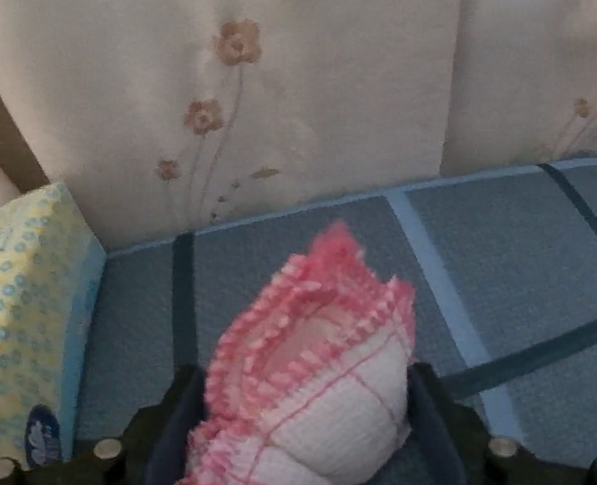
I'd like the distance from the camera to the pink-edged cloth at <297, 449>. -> 8 centimeters
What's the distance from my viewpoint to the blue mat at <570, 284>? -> 14 centimeters
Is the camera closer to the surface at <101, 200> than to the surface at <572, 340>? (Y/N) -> N
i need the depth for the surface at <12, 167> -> 14 centimeters
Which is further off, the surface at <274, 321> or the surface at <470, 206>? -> the surface at <470, 206>
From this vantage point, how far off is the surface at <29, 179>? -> 15 centimeters
